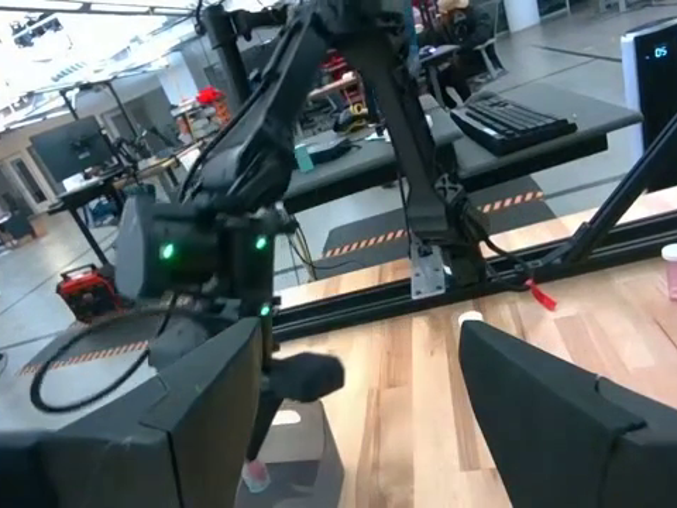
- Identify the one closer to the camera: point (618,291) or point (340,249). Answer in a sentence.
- Point (618,291) sits closer.
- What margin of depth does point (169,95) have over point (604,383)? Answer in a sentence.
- The gap is 4.748 m.
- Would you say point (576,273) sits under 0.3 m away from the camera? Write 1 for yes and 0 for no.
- 0
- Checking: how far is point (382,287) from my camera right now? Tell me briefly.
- Roughly 0.748 m.
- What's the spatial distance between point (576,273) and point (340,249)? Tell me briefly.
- approx 2.603 m
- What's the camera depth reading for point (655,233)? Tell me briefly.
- Looks like 0.622 m.
